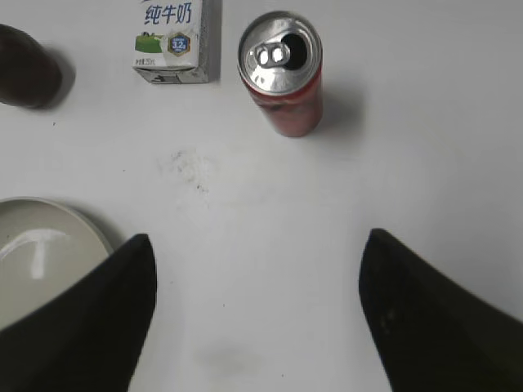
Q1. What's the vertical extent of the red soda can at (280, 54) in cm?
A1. 14.2 centimeters.

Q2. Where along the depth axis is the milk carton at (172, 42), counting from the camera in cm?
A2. 37.3 centimeters.

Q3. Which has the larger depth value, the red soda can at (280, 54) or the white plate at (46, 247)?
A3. The white plate.

